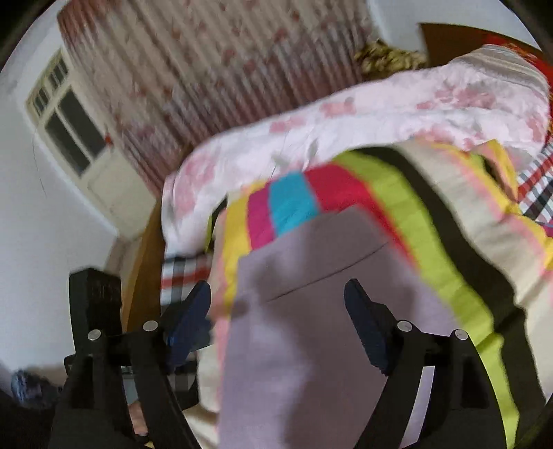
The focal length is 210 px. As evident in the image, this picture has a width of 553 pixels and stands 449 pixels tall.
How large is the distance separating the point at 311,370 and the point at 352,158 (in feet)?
0.94

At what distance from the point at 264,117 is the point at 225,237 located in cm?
136.9

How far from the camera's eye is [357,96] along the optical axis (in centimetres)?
73.2

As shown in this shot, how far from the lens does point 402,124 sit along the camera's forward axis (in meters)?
0.42

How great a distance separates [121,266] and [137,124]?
1372mm

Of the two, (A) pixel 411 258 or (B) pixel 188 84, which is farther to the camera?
(B) pixel 188 84

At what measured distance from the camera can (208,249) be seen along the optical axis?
21.47 inches

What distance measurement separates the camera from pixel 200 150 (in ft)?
2.29

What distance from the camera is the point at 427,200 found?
0.714 ft

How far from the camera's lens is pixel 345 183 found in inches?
10.88

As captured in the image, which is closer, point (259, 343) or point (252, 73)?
point (259, 343)

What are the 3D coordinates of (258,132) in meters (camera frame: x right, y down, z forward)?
(-0.063, -0.318, 0.654)

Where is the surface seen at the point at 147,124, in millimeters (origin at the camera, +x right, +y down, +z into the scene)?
(-959, -772, 1233)

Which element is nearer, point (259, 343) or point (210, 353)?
point (259, 343)

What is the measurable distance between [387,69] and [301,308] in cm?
164.8

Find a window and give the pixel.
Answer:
(69,127)

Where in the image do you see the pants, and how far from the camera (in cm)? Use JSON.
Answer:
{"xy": [310, 311], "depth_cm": 18.7}

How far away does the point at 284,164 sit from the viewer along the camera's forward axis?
519 mm

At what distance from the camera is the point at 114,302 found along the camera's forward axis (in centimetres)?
15.1
